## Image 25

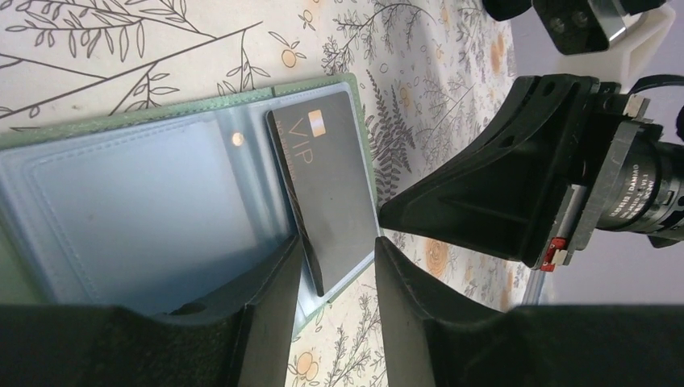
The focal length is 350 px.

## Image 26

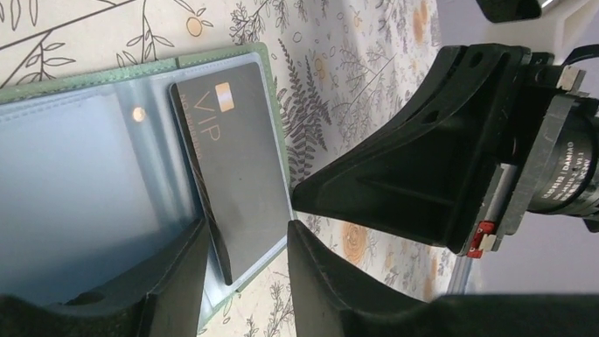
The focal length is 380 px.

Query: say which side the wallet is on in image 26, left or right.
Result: left
